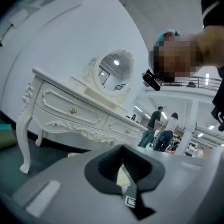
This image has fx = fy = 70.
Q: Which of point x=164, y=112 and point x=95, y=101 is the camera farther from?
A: point x=164, y=112
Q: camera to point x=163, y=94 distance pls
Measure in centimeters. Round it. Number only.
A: 225
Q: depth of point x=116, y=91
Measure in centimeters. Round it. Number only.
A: 81
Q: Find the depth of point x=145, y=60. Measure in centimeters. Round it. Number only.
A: 92
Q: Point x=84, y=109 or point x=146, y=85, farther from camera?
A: point x=146, y=85
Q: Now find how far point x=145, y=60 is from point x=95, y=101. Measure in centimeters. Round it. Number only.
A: 125
